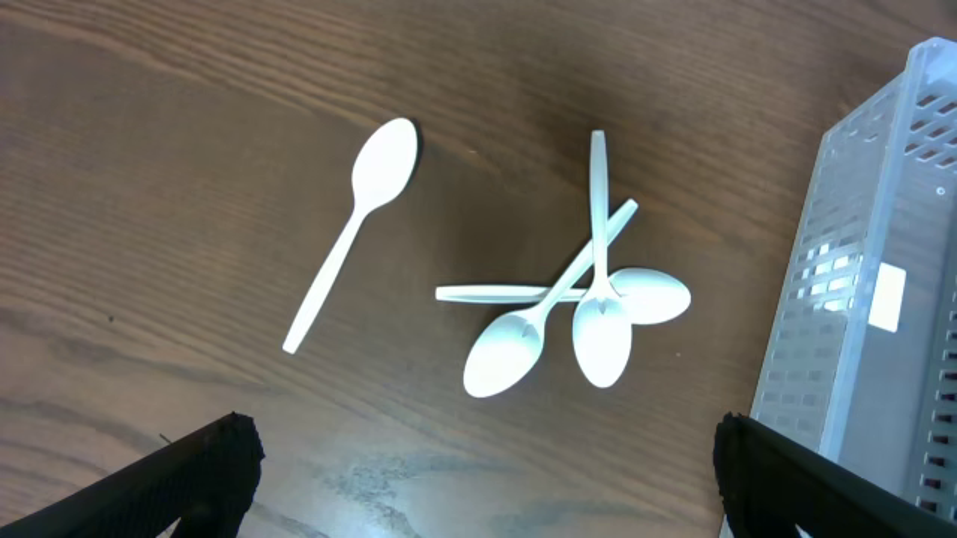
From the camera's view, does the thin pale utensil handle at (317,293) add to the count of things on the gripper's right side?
no
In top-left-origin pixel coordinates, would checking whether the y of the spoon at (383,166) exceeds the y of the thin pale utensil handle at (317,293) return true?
no
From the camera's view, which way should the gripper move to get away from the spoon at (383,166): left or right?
right
